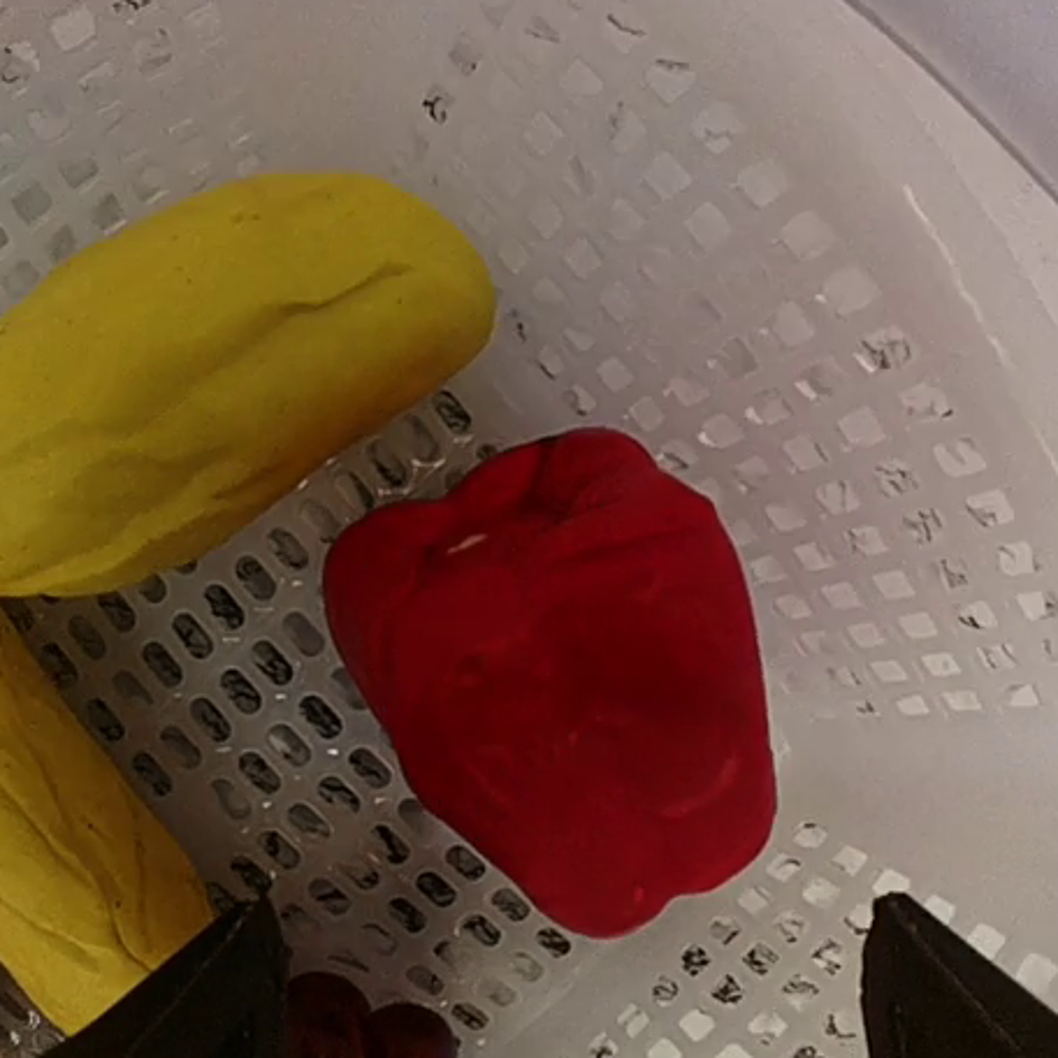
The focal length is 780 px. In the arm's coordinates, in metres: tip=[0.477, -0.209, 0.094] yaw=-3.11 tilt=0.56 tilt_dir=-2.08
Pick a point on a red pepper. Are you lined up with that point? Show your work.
Red pepper: pixel (555, 669)
Spot straight below the gripper: (520, 879)
Gap right in the image ~ 0.004 m
Gap up in the image ~ 0.036 m
Image right, in the arm's axes = (cos(yaw), sin(yaw)) = (cos(-3.11), sin(-3.11)) = (-1.000, -0.032)
Image up, in the arm's axes = (-sin(yaw), cos(yaw)) = (0.032, -1.000)
Move = gap right * image right + gap up * image up = 0.004 * (-1.000, -0.032) + 0.036 * (0.032, -1.000) = (-0.003, -0.036) m
Target = tip + move = (0.477, -0.209) + (-0.003, -0.036) = (0.474, -0.245) m
Distance to move = sqrt((-0.003)**2 + (-0.036)**2) = 0.036 m
Lined up (within 0.02 m)? 0.036 >= 0.02, so no
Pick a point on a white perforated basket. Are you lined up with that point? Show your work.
White perforated basket: pixel (968, 553)
Spot straight below the gripper: (520, 879)
Gap right in the image ~ 0.078 m
Gap up in the image ~ 0.052 m
Image right, in the arm's axes = (cos(yaw), sin(yaw)) = (cos(-3.11), sin(-3.11)) = (-1.000, -0.032)
Image up, in the arm's axes = (-sin(yaw), cos(yaw)) = (0.032, -1.000)
Move = gap right * image right + gap up * image up = 0.078 * (-1.000, -0.032) + 0.052 * (0.032, -1.000) = (-0.076, -0.054) m
Target = tip + move = (0.477, -0.209) + (-0.076, -0.054) = (0.401, -0.263) m
Distance to move = sqrt((-0.076)**2 + (-0.054)**2) = 0.093 m
Lined up (within 0.02 m)? 0.093 >= 0.02, so no
